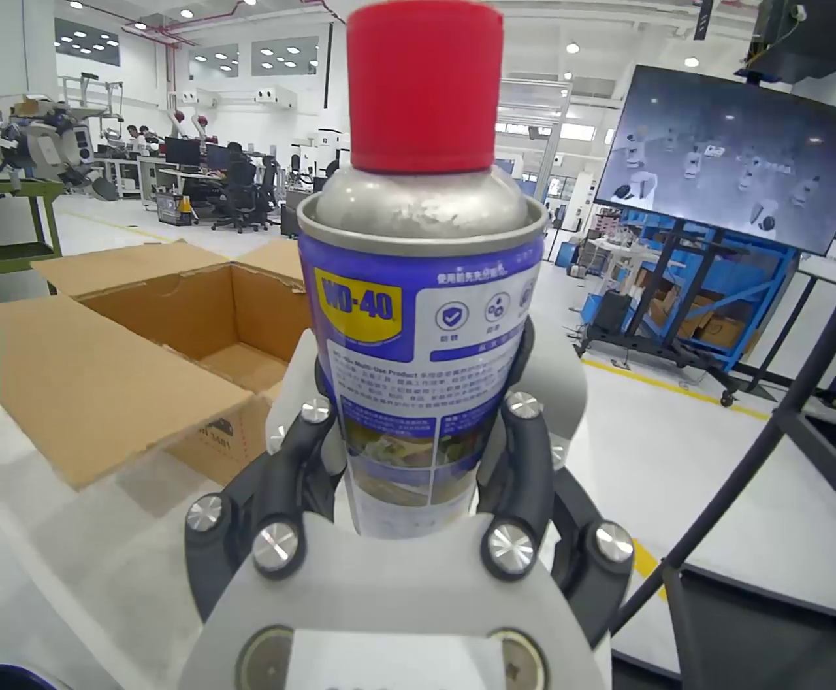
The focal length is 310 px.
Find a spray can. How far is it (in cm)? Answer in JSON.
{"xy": [422, 245], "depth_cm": 6.0}
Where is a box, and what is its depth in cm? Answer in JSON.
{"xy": [88, 360], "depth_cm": 23.7}
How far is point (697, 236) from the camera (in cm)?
204.8
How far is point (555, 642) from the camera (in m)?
0.045
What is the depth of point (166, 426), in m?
0.195
